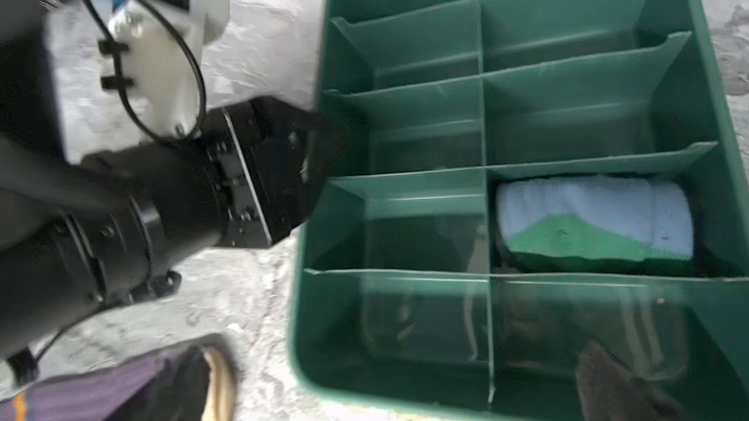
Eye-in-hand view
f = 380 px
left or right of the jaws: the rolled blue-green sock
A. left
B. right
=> B
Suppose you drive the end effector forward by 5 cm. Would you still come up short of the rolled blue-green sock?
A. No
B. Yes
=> B
